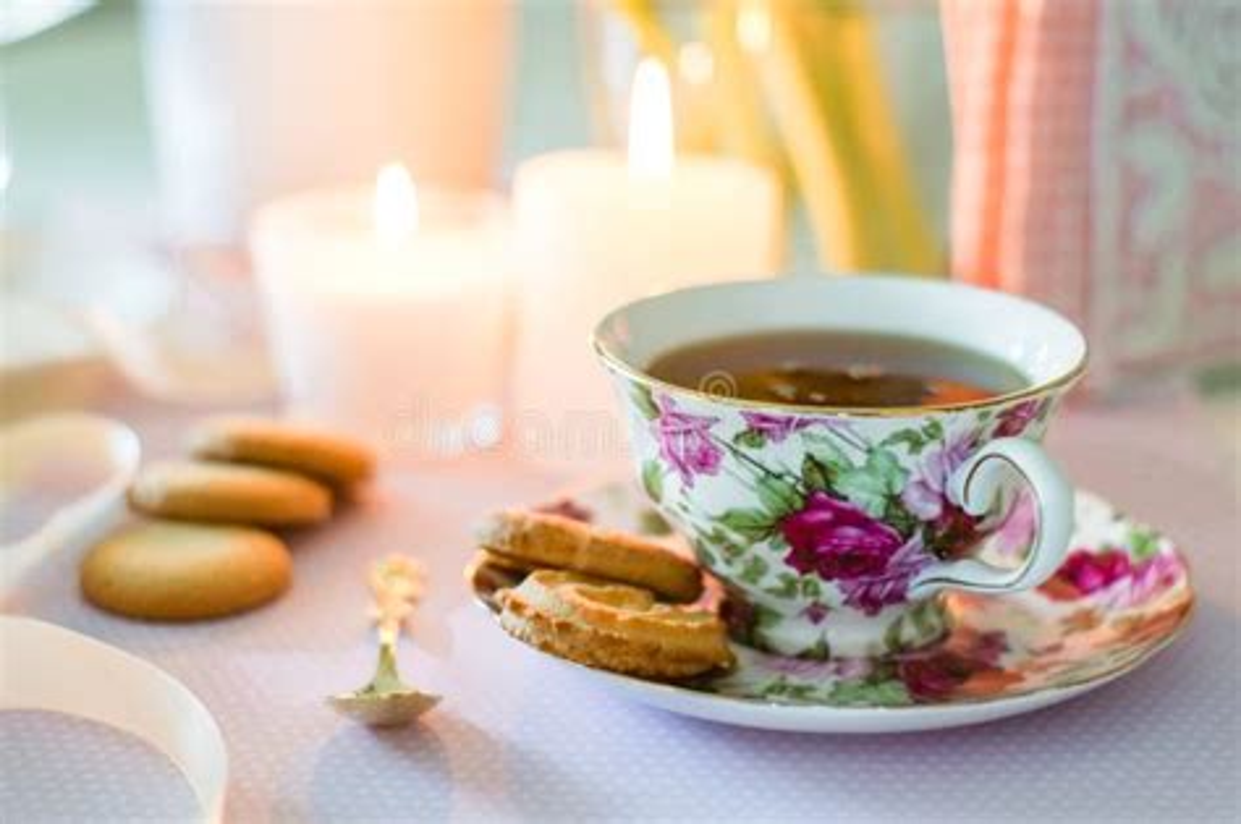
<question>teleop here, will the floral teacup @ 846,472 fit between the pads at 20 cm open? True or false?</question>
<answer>true</answer>
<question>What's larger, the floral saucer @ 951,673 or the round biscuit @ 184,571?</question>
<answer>The floral saucer is the larger one.</answer>
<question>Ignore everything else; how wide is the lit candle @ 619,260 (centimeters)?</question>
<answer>I'd estimate 7.3 cm.</answer>
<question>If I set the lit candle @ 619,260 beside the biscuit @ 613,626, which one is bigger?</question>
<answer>The lit candle is larger.</answer>
